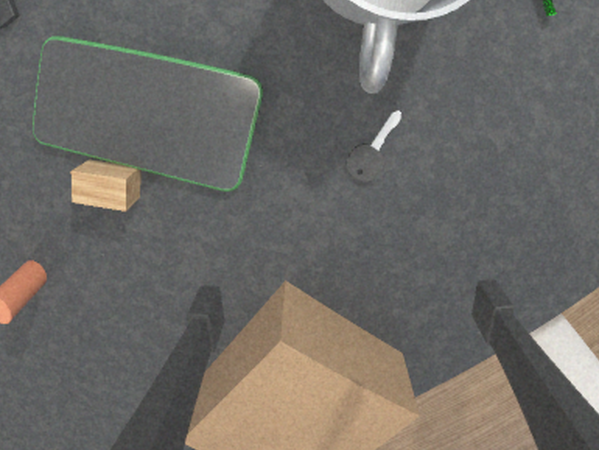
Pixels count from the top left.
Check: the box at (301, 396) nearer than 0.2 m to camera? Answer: no
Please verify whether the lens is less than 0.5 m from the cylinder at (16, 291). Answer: yes
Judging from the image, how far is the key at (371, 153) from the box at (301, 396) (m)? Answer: about 0.157 m
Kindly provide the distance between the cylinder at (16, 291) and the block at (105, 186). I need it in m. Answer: about 0.115 m
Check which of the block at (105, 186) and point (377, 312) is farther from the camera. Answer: point (377, 312)
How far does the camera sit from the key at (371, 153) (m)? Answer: about 0.265 m
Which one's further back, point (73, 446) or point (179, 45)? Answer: point (73, 446)
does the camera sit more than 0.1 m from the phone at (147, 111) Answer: yes
